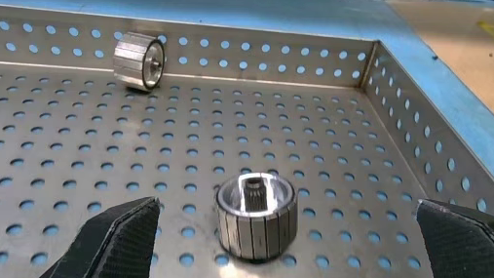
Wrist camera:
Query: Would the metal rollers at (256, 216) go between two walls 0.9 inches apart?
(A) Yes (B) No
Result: B
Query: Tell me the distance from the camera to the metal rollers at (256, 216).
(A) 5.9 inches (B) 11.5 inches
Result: A
